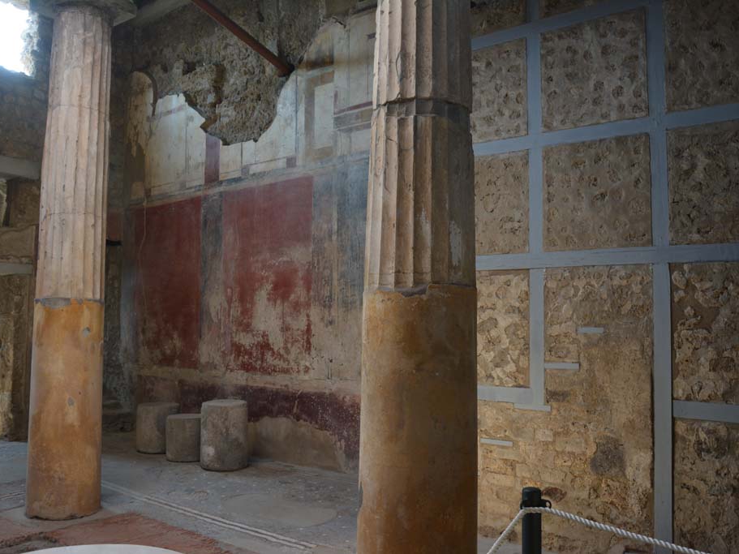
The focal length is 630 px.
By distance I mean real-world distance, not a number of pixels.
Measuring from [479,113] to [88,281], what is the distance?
11.5 feet

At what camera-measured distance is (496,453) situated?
4666mm

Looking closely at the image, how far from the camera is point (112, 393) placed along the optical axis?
9.15 m

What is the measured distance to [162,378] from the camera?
864 cm

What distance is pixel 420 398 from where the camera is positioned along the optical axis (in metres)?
2.70

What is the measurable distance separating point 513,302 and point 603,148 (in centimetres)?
126

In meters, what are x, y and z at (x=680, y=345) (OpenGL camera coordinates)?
(2.01, -0.44, -4.07)

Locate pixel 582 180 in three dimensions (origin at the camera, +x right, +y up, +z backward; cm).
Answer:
(151, 69, -448)

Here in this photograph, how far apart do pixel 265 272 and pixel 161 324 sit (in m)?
2.20

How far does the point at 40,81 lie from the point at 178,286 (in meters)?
3.52

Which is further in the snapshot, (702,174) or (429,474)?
(702,174)

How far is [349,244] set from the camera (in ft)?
21.9

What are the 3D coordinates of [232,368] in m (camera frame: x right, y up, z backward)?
(-1.71, -1.14, -7.79)

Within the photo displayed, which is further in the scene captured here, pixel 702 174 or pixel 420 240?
pixel 702 174

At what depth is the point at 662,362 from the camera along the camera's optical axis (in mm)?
4109

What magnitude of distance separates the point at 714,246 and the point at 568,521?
82.1 inches

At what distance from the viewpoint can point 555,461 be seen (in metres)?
4.43

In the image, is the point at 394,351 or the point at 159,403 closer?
the point at 394,351

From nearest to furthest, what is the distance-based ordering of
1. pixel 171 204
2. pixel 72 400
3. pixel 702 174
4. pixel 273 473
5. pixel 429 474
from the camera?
pixel 429 474 < pixel 702 174 < pixel 72 400 < pixel 273 473 < pixel 171 204

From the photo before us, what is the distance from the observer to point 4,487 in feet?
19.2

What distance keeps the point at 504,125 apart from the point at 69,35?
12.5 feet

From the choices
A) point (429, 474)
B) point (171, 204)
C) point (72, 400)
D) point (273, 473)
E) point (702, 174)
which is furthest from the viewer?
point (171, 204)

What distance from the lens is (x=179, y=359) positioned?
843 centimetres
